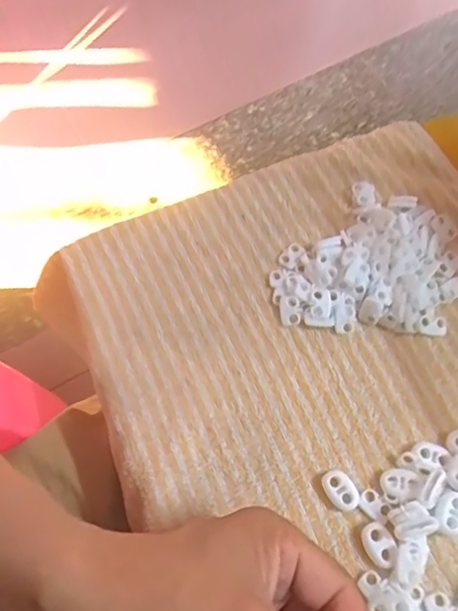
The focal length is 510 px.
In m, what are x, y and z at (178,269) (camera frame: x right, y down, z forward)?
(-0.033, -0.024, 0.334)

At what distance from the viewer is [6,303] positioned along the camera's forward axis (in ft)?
2.885

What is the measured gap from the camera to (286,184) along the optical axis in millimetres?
368

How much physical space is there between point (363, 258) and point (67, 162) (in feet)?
2.988

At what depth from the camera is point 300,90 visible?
1.096 metres

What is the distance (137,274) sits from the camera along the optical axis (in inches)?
13.18

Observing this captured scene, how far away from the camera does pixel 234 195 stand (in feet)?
1.177

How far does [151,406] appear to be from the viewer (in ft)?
0.980

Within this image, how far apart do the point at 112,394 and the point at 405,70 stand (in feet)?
3.572

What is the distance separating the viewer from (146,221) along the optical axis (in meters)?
0.348

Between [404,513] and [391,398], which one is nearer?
[404,513]

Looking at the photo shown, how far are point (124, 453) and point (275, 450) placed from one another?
8.6 cm

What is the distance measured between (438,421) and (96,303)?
0.220 meters

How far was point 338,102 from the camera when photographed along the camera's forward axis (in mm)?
1060

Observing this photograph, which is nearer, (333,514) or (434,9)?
(333,514)

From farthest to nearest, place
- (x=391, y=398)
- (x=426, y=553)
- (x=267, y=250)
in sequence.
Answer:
(x=267, y=250) > (x=391, y=398) > (x=426, y=553)

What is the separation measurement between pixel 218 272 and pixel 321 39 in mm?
1482

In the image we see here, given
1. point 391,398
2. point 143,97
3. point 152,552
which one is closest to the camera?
point 152,552

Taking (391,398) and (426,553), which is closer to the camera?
(426,553)

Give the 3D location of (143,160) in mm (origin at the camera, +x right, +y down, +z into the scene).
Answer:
(-175, -298, 1052)

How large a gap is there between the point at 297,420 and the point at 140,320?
0.377ft

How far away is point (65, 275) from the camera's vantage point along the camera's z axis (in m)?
0.340

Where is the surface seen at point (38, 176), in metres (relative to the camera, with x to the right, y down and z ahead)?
(-0.415, -0.280, 1.112)
